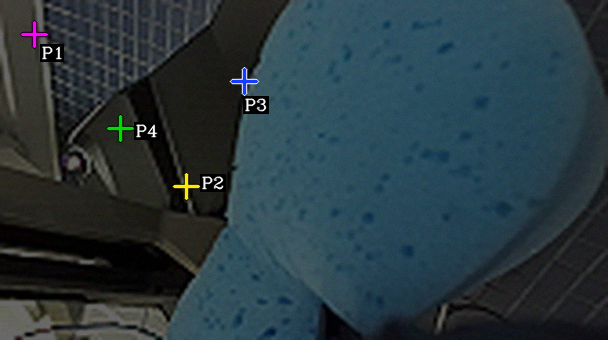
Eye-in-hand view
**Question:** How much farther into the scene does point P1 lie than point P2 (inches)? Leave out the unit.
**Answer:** 16.0

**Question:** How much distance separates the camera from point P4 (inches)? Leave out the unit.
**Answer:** 19.1

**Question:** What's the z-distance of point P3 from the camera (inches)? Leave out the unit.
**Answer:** 13.7

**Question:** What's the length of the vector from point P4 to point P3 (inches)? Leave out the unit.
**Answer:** 10.0

